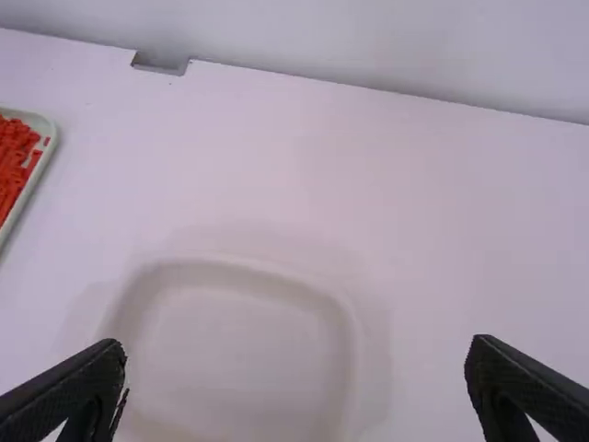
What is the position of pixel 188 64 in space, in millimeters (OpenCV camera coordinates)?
(-131, -195, 437)

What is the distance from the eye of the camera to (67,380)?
0.07 meters

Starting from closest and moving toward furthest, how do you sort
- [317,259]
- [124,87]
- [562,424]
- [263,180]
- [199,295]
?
[562,424] → [199,295] → [317,259] → [263,180] → [124,87]

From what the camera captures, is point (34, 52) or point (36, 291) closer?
point (36, 291)

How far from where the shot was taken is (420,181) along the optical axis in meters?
0.39

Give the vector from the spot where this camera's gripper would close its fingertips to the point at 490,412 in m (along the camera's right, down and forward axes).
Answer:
(0.045, 0.009, -0.011)

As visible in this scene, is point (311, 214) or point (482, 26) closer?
point (311, 214)

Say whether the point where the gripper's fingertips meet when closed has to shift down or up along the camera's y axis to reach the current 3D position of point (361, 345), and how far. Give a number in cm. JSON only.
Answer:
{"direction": "down", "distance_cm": 5.5}

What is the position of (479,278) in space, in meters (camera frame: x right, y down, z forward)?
(0.177, 0.051, 0.344)

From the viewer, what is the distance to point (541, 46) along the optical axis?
39.5cm

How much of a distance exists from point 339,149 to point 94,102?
276 millimetres

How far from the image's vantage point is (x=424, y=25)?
39.0 centimetres

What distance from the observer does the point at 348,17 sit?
1.291 feet

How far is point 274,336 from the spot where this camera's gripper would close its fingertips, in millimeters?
213

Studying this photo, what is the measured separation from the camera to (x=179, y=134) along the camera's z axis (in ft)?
1.27

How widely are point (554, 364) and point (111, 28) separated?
0.59 metres

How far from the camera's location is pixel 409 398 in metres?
0.29

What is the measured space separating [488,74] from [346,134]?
19.3 centimetres

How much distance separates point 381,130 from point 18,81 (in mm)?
412

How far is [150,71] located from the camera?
426 mm

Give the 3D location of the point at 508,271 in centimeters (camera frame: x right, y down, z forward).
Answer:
(20.8, 4.5, 35.1)

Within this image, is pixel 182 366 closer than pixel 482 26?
Yes

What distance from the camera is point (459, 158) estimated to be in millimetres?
411

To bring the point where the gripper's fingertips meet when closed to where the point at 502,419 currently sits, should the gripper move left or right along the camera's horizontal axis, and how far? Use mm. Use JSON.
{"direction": "right", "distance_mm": 46}

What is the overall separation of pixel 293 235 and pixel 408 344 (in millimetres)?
141

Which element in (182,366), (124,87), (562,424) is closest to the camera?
(562,424)

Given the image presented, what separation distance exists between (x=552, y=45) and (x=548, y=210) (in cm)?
18.1
